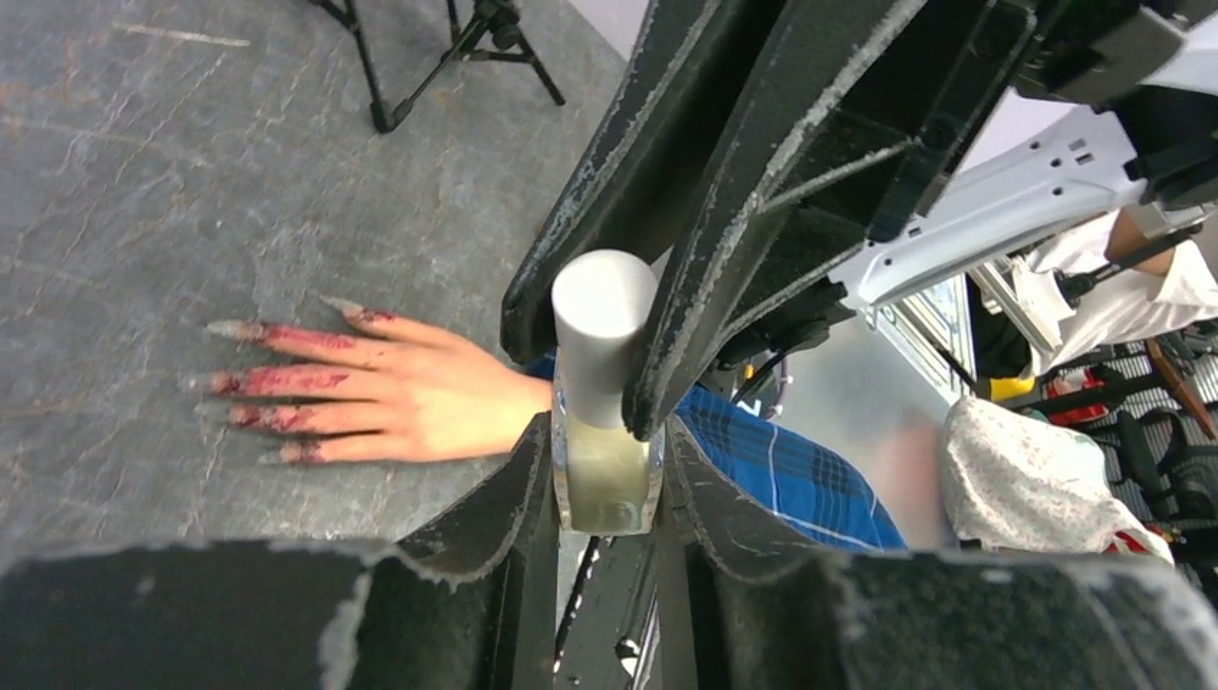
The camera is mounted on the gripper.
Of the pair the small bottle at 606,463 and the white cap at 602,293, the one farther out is the small bottle.
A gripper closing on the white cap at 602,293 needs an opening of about 1 centimetre.
